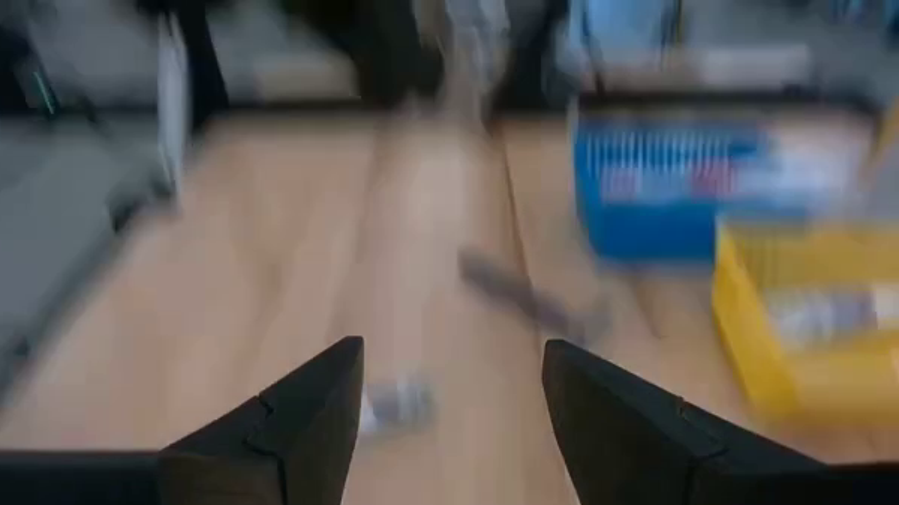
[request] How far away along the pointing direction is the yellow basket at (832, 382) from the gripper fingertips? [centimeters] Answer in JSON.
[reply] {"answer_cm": 9.9}
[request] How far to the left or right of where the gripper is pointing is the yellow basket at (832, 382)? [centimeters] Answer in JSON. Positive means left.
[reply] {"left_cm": -18.5}
